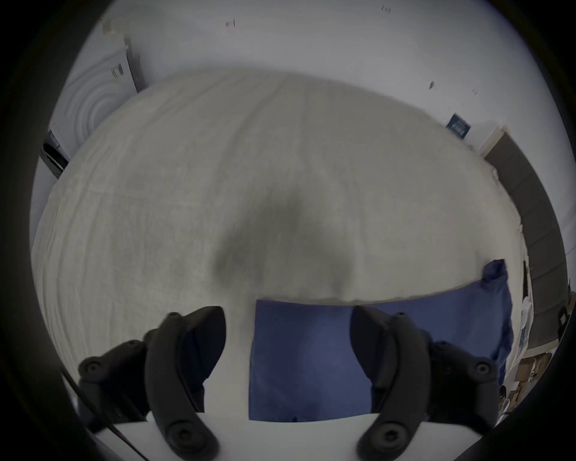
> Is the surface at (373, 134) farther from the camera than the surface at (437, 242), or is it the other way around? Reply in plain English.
Between the surface at (373, 134) and the surface at (437, 242), the more distant from the lens is the surface at (373, 134).
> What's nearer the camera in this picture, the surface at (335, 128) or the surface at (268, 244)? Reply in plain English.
Of the surface at (335, 128) and the surface at (268, 244), the lower depth value goes to the surface at (268, 244).
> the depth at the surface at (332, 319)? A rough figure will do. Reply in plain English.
The picture puts the surface at (332, 319) at a depth of 6 in.
